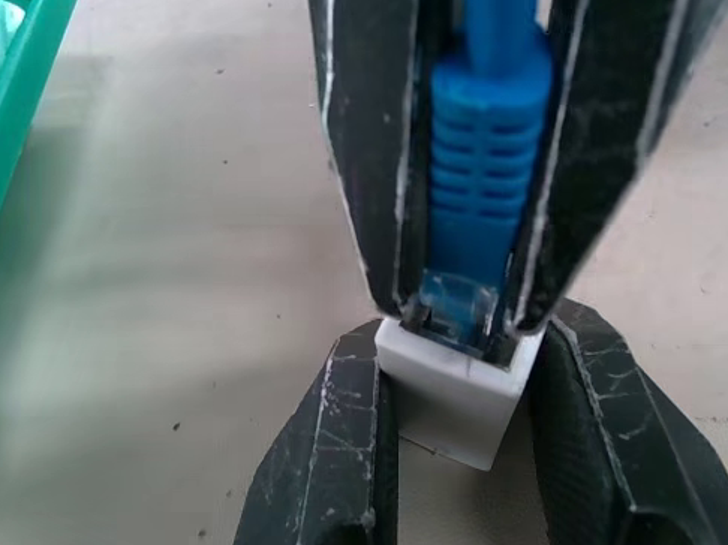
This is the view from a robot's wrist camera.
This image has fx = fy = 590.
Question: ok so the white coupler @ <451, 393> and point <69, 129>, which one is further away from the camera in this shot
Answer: point <69, 129>

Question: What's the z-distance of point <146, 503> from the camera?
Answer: approximately 95 mm

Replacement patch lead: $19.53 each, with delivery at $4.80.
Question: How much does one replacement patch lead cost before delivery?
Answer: $19.53

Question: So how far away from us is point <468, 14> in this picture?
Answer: approximately 50 mm

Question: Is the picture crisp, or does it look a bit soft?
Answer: It looks a bit soft and grainy, with fine details smeared.

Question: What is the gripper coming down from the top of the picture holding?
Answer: It is holding a blue cable by its plug end.

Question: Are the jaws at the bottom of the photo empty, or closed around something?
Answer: They are closed around a small white block-like piece.

